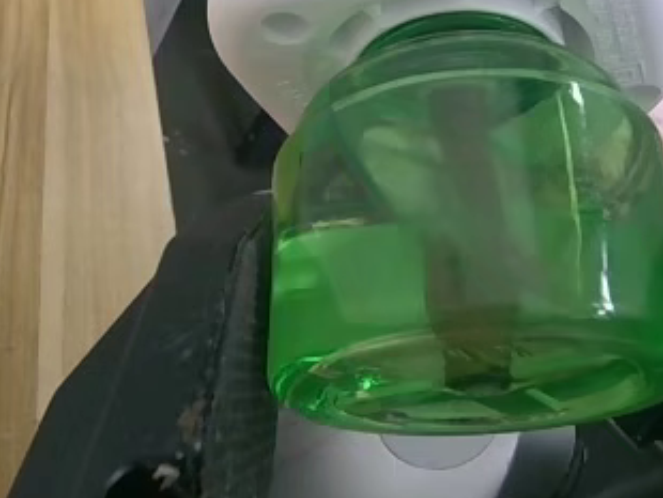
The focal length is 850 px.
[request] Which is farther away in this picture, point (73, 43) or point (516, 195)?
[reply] Point (73, 43).
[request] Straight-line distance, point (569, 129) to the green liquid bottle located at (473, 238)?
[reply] About 1.3 cm.
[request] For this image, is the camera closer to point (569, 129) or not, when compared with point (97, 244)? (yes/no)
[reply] Yes.
